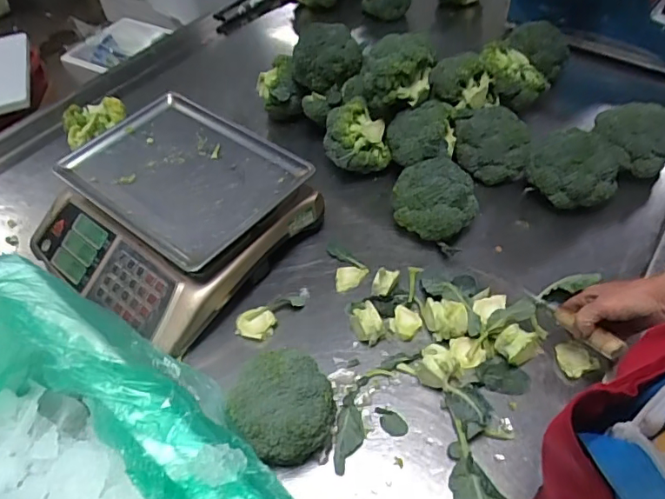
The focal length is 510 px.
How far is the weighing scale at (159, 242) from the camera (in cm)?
78.8
